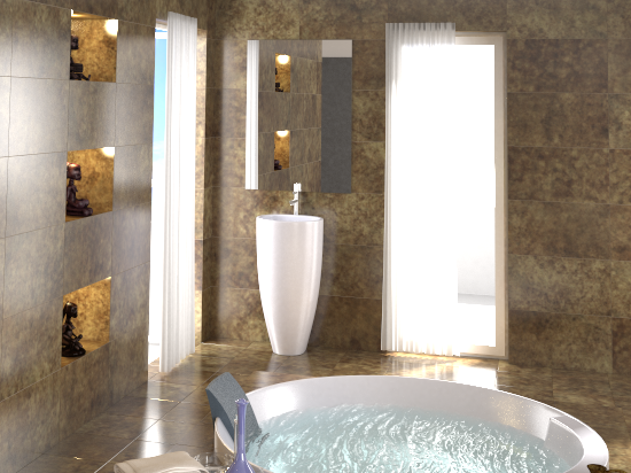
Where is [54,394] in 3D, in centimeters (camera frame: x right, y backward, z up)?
(-128, -503, -76)

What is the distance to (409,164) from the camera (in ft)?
22.7

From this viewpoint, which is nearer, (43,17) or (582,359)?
(43,17)

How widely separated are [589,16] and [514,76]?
0.62 m

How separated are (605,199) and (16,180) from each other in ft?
12.9

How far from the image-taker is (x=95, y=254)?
5372 millimetres

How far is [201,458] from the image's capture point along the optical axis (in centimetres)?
448

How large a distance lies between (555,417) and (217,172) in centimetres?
307

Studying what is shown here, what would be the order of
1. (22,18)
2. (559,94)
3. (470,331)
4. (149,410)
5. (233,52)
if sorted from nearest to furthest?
1. (22,18)
2. (149,410)
3. (559,94)
4. (233,52)
5. (470,331)

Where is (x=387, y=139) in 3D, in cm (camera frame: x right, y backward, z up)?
(50, -693, 67)

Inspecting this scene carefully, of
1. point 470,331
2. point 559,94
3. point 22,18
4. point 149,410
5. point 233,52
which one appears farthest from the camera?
point 470,331

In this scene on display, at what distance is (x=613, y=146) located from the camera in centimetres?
667

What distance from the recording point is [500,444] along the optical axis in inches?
203

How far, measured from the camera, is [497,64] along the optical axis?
270 inches

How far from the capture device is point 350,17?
22.7 ft

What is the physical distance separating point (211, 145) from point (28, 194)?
108 inches

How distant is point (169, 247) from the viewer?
631 centimetres

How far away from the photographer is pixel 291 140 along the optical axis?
7.11m

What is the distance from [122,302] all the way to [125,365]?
38 cm

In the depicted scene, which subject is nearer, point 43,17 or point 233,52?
point 43,17

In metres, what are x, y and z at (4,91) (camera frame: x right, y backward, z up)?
(-1.38, -4.27, 0.62)

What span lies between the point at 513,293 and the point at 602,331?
585 mm
